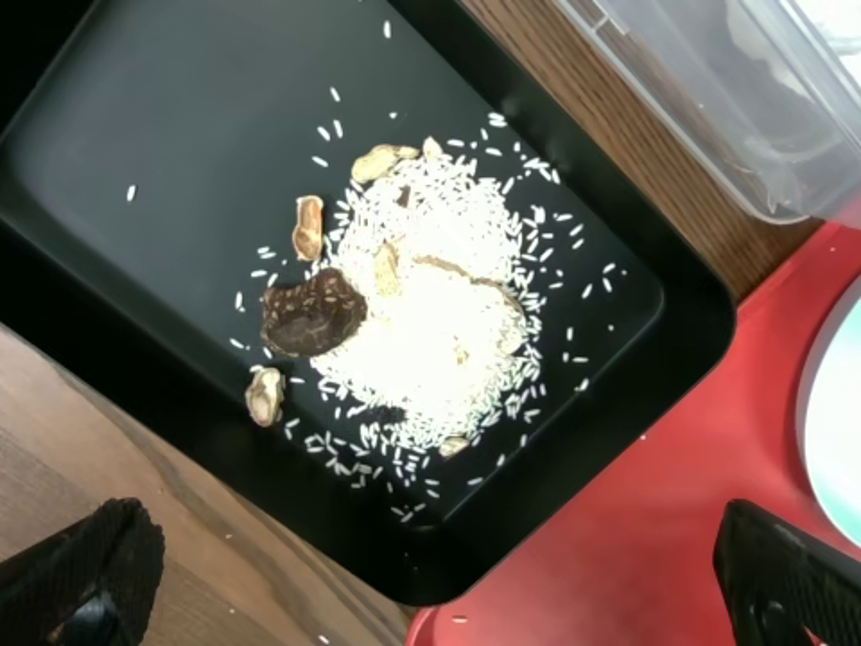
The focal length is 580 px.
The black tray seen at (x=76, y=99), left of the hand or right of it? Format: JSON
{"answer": "left"}

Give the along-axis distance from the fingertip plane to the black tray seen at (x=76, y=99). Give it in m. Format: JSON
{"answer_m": 0.165}

